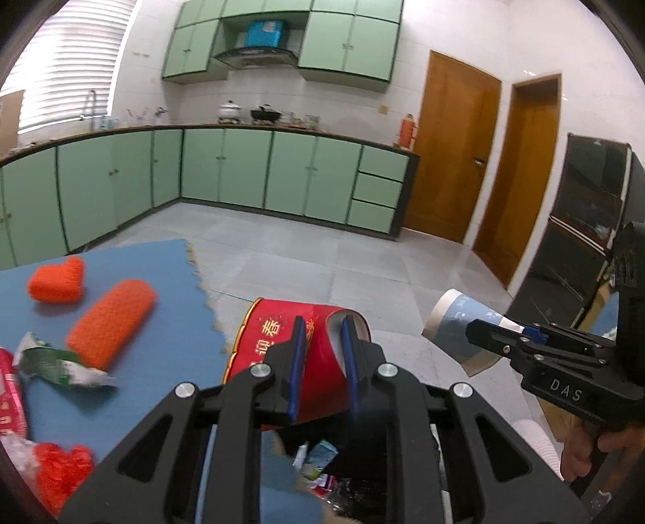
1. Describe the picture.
A gripper holds a red package over some litter in a kitchen with green cabinets, while another gripper holds a blue and white cup-like item beside a blue surface with orange objects and wrappers.
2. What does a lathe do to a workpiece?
A lathe spins the workpiece so that a cutting tool can shape it.
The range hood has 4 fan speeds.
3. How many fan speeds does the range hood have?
The range hood has 4 fan speeds.
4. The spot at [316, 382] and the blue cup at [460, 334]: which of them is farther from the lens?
The blue cup
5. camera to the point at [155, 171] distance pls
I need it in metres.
1.64 meters
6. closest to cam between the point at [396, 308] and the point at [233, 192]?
The point at [396, 308]
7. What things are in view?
In view are green cabinets, a range hood, pots, a faucet, window blinds, wooden doors, two black grippers, a red package, a blue and white cup-like item, orange objects and wrappers on a blue surface.
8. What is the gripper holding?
It is holding a red package with a gold edge.
